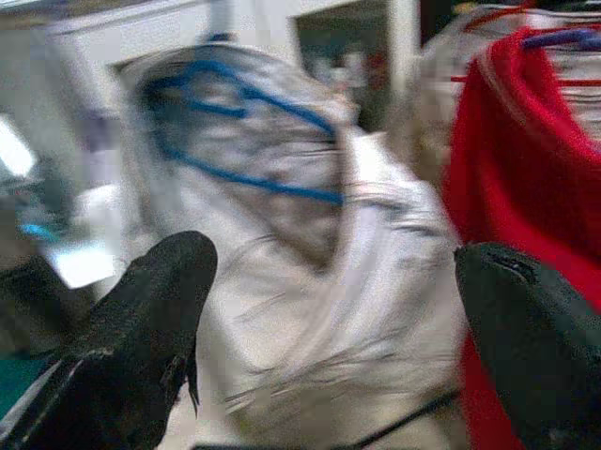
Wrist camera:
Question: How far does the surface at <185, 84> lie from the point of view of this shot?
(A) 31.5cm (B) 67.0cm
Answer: A

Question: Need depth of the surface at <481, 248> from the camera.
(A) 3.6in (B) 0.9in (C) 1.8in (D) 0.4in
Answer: A

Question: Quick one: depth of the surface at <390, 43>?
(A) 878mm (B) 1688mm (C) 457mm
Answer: A

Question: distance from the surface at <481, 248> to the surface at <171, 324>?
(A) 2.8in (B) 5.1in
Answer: A

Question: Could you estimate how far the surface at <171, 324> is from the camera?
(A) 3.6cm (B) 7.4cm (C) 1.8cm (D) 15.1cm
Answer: B

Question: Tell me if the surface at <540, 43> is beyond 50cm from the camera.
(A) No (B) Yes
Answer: A

